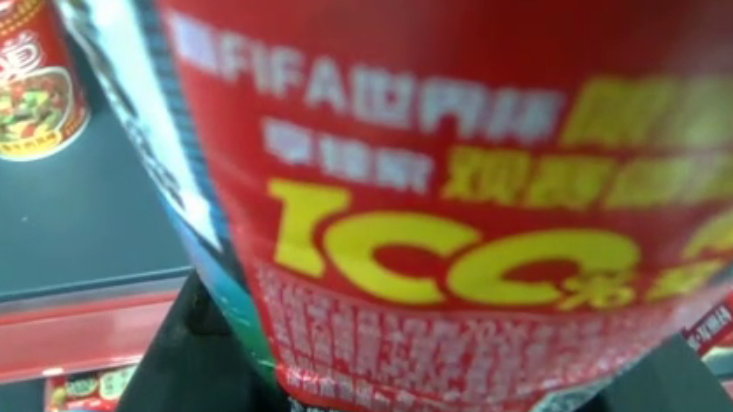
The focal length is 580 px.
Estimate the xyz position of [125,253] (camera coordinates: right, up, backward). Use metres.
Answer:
(-0.129, -0.025, -0.304)

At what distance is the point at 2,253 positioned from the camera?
303 mm

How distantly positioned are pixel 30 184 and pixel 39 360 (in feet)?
0.332

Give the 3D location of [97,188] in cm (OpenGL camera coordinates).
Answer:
(-15.6, 1.0, -32.9)

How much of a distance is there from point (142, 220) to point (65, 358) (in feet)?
0.273

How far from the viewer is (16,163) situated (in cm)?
33.8

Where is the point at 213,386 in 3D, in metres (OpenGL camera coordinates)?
(-0.020, -0.024, -0.075)

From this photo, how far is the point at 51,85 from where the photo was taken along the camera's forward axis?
312mm

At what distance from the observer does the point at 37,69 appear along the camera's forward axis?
0.979ft

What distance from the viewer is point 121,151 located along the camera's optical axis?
345mm

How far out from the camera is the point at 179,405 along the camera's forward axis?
0.073m

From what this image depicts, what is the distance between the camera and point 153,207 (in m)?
0.322

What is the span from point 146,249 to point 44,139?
9.9cm

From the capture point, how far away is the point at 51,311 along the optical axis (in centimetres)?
29.0

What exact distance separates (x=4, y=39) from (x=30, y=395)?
0.493m

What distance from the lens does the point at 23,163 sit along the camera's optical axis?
338 millimetres
